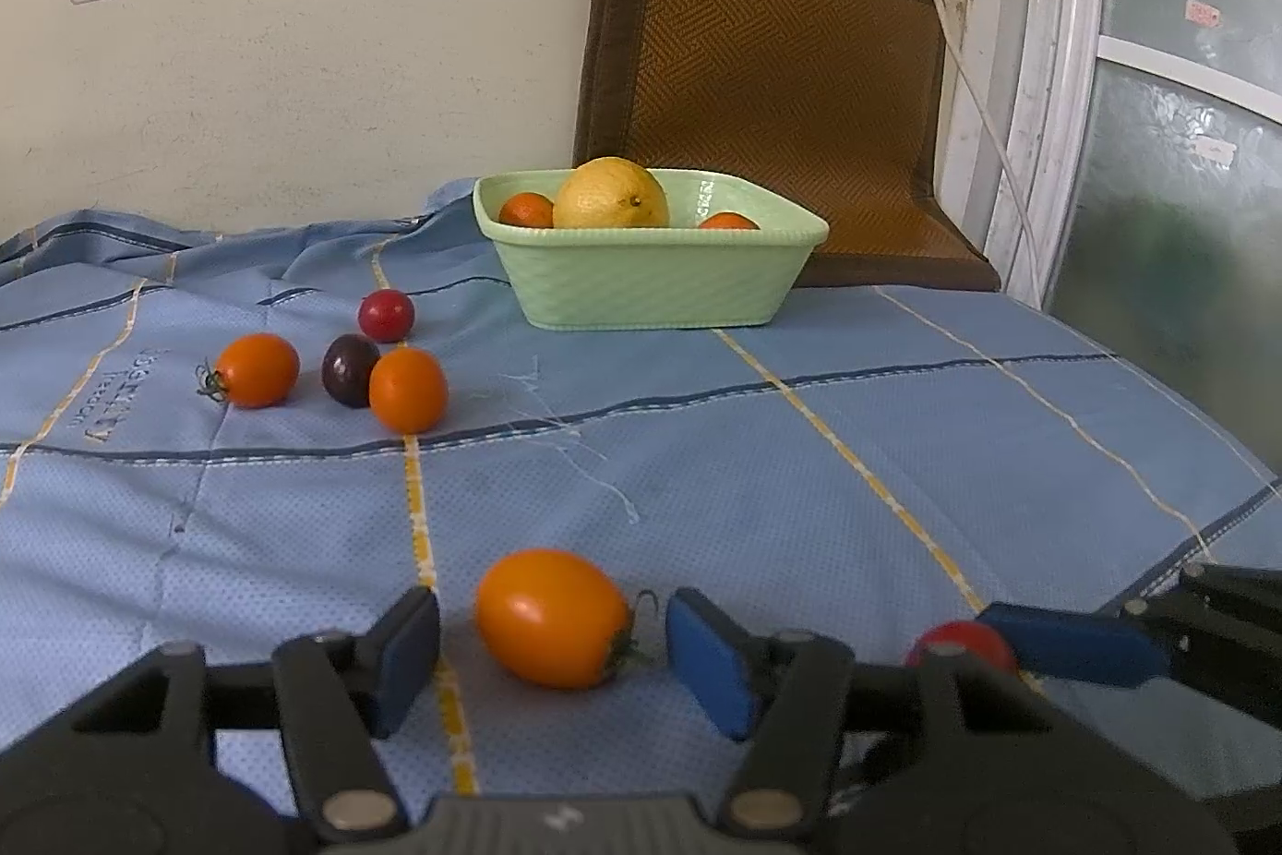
Pushing the yellow lemon near x=611, y=194 to the orange fruit near x=408, y=390 moves it, in depth from the camera, closer
Sliding the yellow lemon near x=611, y=194 over to the orange tomato near x=257, y=369 would move it in the image in this vertical direction: down.
The side of the image the dark plum near x=350, y=369 must move toward to reach the yellow lemon near x=611, y=194 is the right.
In this photo, the way the red tomato near x=387, y=314 must go, left or right, to reach the green basket near x=652, y=268 is right.
Since the green basket near x=652, y=268 won't move, the orange fruit near x=408, y=390 must go to the right in the image to meet it.
Taking the blue striped cloth near x=777, y=457 as reference, the orange tomato near x=257, y=369 appears on the left side in the photo.
